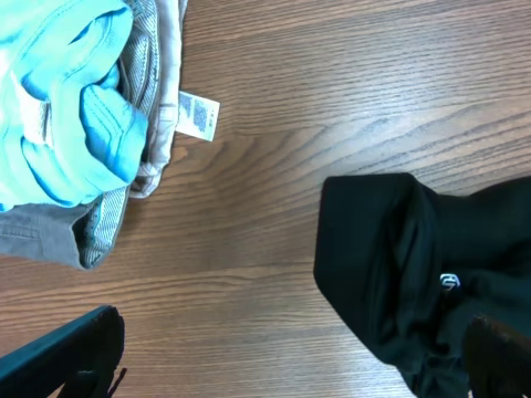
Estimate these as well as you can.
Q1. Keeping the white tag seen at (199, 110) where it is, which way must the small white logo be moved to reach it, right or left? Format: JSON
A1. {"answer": "left"}

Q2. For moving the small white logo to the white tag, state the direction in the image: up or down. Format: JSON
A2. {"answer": "up"}

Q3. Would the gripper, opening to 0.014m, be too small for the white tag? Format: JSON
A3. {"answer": true}

